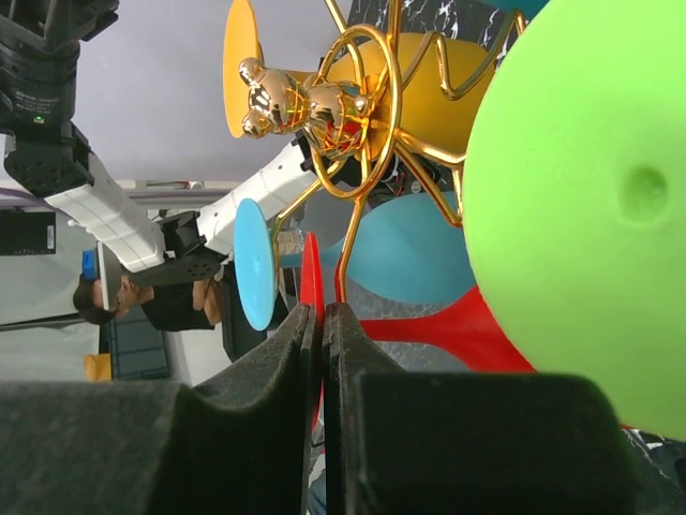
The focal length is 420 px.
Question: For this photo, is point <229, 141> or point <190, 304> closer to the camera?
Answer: point <229, 141>

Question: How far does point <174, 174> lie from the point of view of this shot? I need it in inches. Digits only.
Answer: 33.0

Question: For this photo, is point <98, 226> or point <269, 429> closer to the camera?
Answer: point <269, 429>

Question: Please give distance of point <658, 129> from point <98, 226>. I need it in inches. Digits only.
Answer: 21.8

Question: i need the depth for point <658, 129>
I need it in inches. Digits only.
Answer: 2.5

